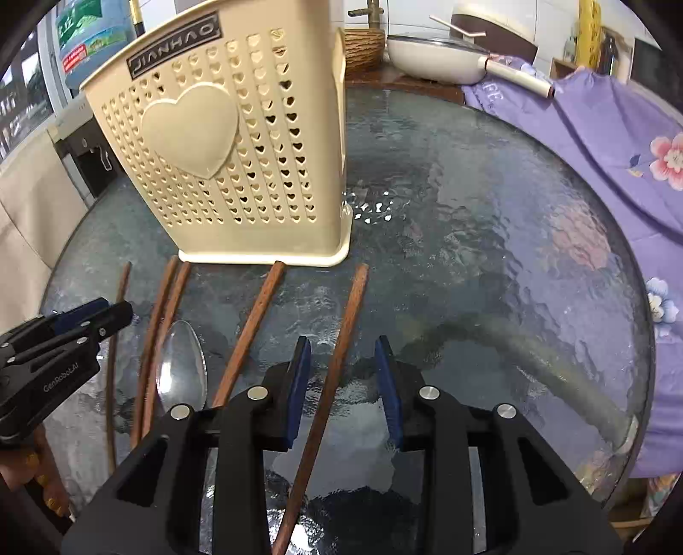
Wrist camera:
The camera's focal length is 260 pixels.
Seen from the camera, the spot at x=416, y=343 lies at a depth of 5.3 inches.
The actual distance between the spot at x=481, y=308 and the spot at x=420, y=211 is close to 3.6 inches.
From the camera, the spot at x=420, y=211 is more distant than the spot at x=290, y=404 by 4.7 inches.
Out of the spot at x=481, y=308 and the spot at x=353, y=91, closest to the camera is the spot at x=481, y=308.
